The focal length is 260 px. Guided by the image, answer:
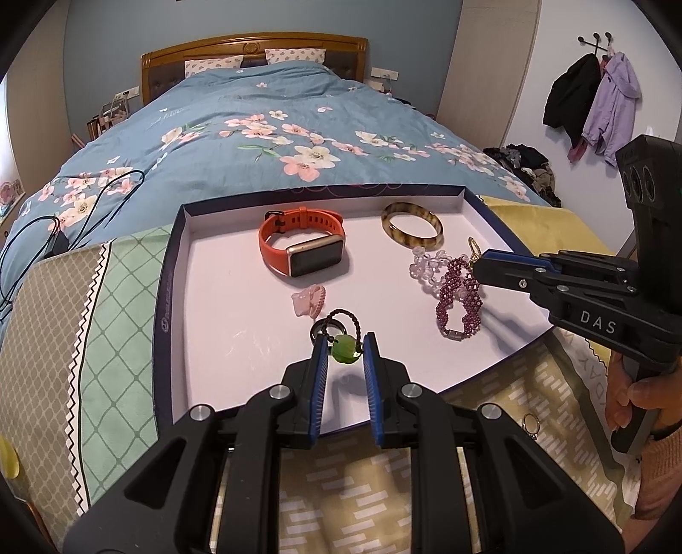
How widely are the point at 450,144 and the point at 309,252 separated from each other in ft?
2.94

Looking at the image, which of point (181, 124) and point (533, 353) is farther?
point (181, 124)

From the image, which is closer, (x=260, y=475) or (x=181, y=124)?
(x=260, y=475)

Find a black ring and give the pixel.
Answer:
(319, 330)

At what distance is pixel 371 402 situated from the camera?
0.281 ft

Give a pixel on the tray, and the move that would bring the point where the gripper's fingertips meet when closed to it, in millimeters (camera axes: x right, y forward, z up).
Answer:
(170, 298), offset (-108, 7, 20)

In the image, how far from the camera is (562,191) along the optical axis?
1191 mm

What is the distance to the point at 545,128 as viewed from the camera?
1.17m

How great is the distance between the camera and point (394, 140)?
74.9cm

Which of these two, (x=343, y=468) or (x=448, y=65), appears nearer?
(x=343, y=468)

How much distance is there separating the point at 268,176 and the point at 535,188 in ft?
5.05

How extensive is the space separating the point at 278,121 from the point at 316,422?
78.1 cm

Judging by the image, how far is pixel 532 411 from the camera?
0.13 metres

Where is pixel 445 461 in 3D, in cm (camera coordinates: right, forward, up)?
(2.5, 4.8, -4.6)

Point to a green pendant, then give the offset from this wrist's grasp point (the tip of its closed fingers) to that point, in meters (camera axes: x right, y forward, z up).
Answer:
(346, 350), offset (0.001, -0.002, -0.003)

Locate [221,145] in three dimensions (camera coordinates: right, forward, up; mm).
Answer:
(-243, 435, 256)

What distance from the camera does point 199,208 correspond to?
0.635ft

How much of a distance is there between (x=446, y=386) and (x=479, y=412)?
8.6 centimetres

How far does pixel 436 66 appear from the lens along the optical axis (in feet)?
5.89

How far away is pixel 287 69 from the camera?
52.14 inches
